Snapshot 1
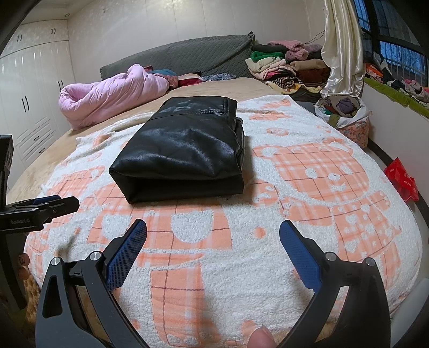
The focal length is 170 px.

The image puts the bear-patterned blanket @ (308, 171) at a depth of 0.266 meters.
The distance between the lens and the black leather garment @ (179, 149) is 0.222 meters.
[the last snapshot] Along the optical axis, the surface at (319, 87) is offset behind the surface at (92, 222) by 1.044 meters.
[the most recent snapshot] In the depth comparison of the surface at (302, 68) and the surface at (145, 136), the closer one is the surface at (145, 136).
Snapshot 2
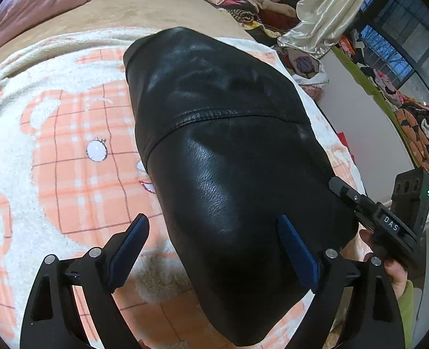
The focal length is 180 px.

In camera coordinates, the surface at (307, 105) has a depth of 0.417 meters.
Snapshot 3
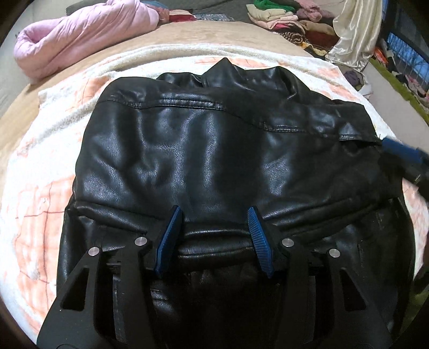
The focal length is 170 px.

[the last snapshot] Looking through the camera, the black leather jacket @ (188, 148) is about 0.132 meters away.
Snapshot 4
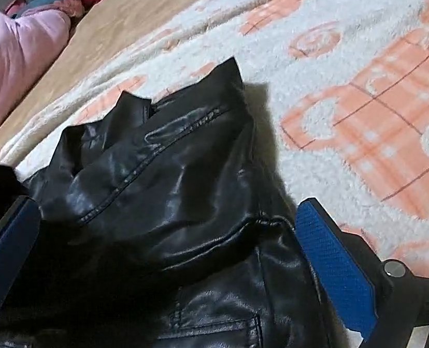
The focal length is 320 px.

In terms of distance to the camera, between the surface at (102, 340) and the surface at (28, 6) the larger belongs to the surface at (28, 6).
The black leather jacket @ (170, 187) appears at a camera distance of 0.261 meters.
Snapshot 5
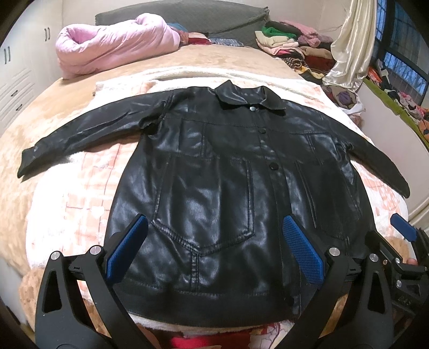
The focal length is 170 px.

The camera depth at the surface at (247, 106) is 0.398 meters.
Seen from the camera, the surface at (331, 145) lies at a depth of 0.316 meters.
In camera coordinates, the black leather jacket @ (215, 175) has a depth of 0.238 meters.
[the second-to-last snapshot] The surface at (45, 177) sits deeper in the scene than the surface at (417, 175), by 0.251 meters.
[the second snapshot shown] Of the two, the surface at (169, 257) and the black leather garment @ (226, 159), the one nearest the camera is the black leather garment @ (226, 159).
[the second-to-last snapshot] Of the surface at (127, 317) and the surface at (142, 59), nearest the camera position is the surface at (127, 317).
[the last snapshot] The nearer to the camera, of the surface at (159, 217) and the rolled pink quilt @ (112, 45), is the surface at (159, 217).
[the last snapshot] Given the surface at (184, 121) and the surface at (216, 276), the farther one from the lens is the surface at (184, 121).
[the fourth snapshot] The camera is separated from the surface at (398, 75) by 0.234 meters.
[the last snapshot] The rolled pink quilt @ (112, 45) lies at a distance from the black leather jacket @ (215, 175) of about 1.003 meters.
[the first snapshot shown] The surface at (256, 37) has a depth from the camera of 1.550 meters.
